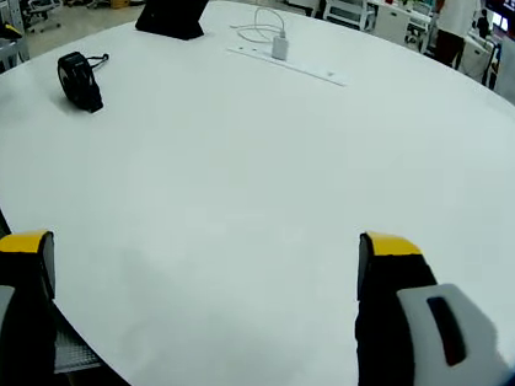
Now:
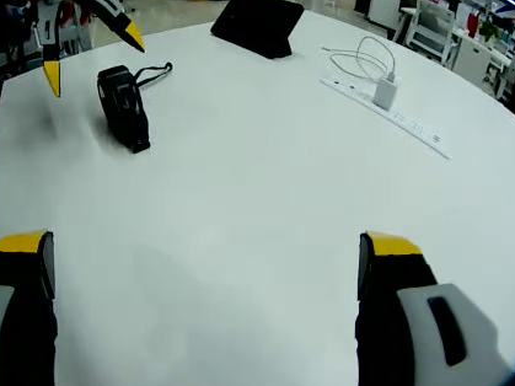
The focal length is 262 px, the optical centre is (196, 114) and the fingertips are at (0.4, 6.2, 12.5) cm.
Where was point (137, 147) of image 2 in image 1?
[94, 107]
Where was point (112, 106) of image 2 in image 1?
[72, 81]
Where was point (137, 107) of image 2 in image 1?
[90, 79]
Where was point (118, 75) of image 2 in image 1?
[74, 58]
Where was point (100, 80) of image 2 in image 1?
[60, 64]
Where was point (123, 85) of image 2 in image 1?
[79, 63]
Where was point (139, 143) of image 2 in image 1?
[95, 104]
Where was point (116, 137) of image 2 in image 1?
[77, 105]
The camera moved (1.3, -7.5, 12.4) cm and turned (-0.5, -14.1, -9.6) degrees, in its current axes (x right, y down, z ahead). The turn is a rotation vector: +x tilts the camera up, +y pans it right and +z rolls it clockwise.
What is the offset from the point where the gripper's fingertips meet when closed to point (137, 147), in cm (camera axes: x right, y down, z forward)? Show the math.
In image 1: (94, 107)
Lens distortion: small
Without the rotation = (94, 107) rotated by (0.5, 14.1, 9.6) degrees = (165, 94)
Parallax in y = 94 - 147 = -53 px
Pixels from centre = 94 - 114 = -20 px
Depth = (focal length * move down - pixels from centre * move ahead) / parallax = (262 * (-7.5) - (-20) * 12.4) / (-53) = (-1965 - (-248)) / (-53) = -1717 / (-53) = 32.4 cm
Right of the camera: about -7.5 cm
Down from the camera: about 4.1 cm
From the fingertips = (right, down, depth) - fingertips = (-7.5, 4.1, 32.4) - (0.4, 6.2, 12.5) = (-7.9, -2.1, 19.9) cm
Between the fingers? no
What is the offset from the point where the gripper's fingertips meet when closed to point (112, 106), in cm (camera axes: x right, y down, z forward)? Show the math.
In image 1: (72, 81)
Lens distortion: too large to triangulate
Depth: about 30.9 cm
Right of the camera: about -10.3 cm
Down from the camera: about -1.0 cm
From the fingertips = (right, down, depth) - fingertips = (-10.3, -1.0, 30.9) - (0.4, 6.2, 12.5) = (-10.7, -7.2, 18.4) cm
Between the fingers? no
